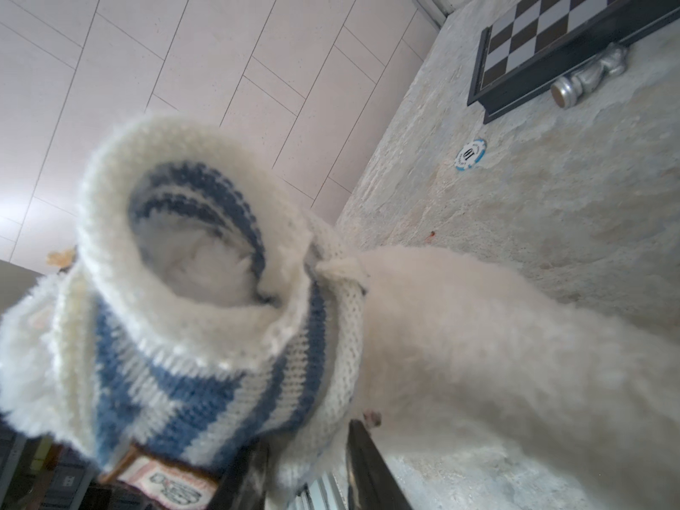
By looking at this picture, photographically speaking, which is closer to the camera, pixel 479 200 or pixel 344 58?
pixel 479 200

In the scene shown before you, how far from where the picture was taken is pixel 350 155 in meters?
0.70

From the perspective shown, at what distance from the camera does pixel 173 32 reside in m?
0.52

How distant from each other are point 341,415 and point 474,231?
1.048 ft

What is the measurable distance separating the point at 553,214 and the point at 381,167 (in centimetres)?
33.9

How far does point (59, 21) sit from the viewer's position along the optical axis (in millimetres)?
459

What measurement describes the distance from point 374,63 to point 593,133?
48.9cm

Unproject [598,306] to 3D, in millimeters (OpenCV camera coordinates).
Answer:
(187, 37, 237)

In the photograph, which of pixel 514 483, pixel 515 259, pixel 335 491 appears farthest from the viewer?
pixel 335 491

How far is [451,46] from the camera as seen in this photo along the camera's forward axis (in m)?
0.58

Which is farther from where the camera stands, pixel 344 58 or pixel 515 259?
pixel 344 58

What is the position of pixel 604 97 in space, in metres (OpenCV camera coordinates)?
(0.237, -0.133, 0.310)

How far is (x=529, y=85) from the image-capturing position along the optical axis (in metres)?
0.37

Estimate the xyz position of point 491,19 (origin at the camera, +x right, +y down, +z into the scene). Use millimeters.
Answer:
(228, -340, 508)

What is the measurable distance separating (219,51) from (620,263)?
2.163ft

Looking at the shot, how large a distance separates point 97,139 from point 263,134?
1.058 feet

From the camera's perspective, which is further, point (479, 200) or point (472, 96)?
point (472, 96)

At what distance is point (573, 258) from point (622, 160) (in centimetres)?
8.3

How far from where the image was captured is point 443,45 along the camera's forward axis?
606 millimetres

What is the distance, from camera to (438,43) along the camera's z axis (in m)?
0.62

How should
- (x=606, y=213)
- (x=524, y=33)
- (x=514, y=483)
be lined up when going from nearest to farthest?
(x=514, y=483), (x=606, y=213), (x=524, y=33)

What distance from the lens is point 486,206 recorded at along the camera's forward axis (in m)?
0.35

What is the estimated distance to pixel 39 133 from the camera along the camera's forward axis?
18.84 inches
